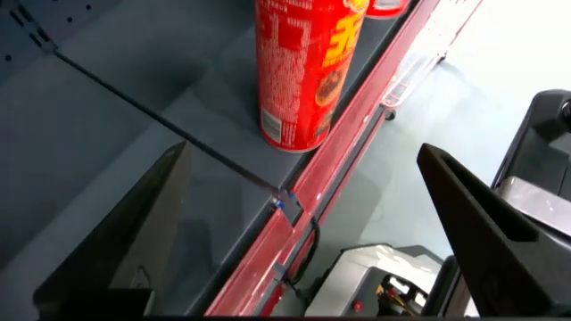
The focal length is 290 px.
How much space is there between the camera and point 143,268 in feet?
0.27

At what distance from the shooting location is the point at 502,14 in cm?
189.7

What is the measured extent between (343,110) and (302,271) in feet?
2.85

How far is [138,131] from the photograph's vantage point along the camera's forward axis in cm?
27.2

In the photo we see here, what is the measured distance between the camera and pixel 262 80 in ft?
0.70

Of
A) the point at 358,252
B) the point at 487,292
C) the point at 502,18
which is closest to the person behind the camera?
the point at 487,292

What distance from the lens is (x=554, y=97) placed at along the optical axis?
18.92 inches

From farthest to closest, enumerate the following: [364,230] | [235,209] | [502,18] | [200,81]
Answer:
1. [502,18]
2. [364,230]
3. [200,81]
4. [235,209]

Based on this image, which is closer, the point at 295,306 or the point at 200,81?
the point at 200,81

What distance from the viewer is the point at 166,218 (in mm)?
99

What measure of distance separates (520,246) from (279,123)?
0.590ft

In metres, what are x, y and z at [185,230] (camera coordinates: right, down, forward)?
(-0.079, 0.050, 0.235)

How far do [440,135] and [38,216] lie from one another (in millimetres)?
1539

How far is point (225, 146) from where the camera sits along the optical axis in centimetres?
26.9

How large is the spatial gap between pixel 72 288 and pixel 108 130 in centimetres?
24.3

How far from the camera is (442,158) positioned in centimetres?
12.0

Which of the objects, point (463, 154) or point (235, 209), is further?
point (463, 154)

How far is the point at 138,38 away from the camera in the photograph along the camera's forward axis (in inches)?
12.65

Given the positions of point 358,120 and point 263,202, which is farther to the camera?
point 358,120

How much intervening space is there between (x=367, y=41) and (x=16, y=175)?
36.3 centimetres

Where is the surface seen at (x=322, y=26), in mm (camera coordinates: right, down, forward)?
(21, -76, 159)

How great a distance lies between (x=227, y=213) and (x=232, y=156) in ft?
0.17

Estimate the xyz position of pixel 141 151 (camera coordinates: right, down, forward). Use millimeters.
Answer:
(-128, -14, 264)
